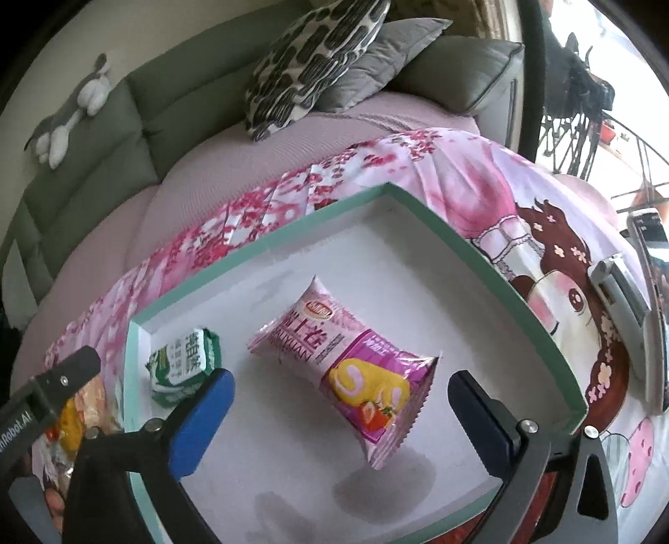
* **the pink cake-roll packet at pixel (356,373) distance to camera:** 11.4 cm.
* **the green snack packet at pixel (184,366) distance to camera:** 15.3 cm.
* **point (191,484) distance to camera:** 12.5 cm.
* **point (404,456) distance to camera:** 11.7 cm.
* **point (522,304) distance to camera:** 12.1 cm.
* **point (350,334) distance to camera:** 12.5 cm.
